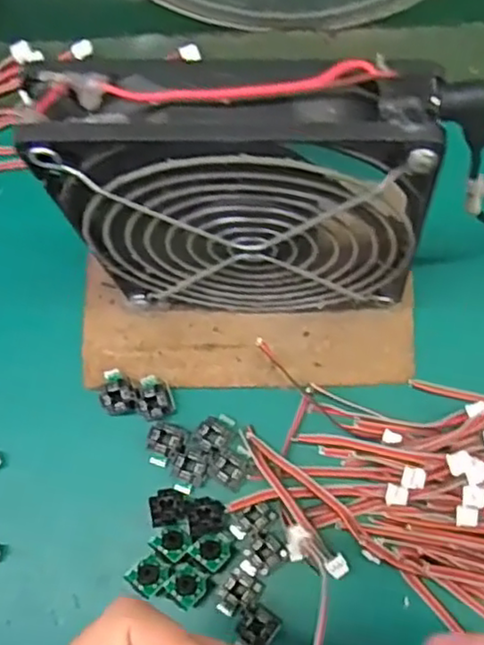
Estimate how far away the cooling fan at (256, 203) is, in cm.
23.5
